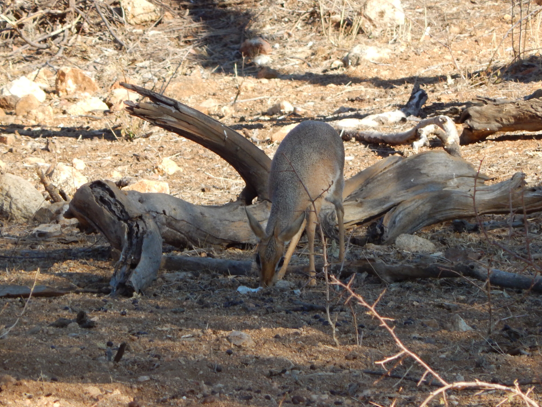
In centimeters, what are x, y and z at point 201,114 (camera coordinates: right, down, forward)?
(-71, -90, 1286)

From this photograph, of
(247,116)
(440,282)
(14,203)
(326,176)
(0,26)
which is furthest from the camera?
(0,26)

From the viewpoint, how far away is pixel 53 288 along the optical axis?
9.97 meters

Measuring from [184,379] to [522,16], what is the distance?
20.3 meters

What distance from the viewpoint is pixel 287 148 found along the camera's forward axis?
12699 mm

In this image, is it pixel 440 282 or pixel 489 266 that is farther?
pixel 440 282

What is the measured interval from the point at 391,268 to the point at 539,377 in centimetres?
395

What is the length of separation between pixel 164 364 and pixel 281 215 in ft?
15.8

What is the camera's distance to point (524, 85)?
20856 millimetres

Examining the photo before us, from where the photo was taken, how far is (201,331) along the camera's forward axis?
8.30 metres

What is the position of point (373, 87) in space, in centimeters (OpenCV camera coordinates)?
(191, -216, 2361)

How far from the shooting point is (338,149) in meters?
13.0

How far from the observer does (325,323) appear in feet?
28.8

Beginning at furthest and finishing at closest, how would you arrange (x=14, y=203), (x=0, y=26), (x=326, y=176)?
(x=0, y=26) → (x=14, y=203) → (x=326, y=176)

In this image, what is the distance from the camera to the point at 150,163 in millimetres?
19208

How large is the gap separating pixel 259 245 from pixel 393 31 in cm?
1735

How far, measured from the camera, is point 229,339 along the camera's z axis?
7967 mm

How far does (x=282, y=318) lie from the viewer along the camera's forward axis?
29.8 ft

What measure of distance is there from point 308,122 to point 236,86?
40.8ft

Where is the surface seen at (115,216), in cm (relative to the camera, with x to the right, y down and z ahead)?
(-136, 11, 1105)

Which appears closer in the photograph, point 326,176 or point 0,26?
point 326,176

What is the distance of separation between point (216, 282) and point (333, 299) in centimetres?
150

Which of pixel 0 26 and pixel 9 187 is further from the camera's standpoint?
pixel 0 26
